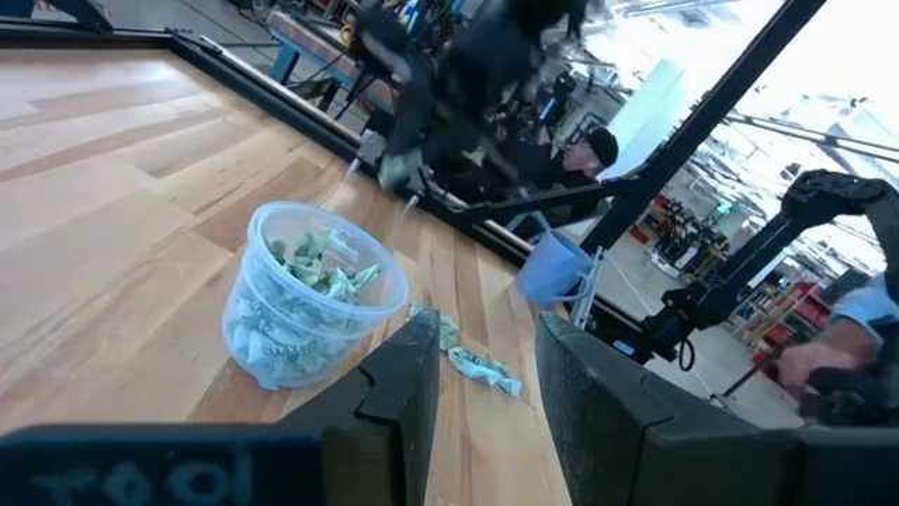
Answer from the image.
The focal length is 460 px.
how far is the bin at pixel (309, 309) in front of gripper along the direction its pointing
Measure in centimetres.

That'd be 12.6 centimetres.

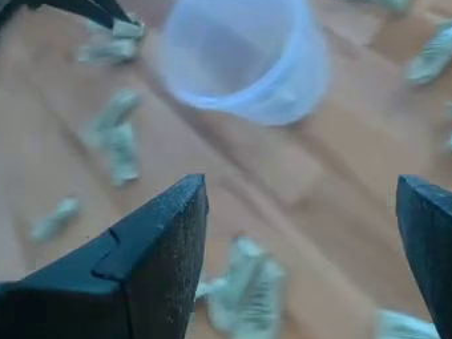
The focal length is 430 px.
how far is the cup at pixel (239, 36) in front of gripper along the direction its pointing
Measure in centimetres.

That'd be 24.6 centimetres.

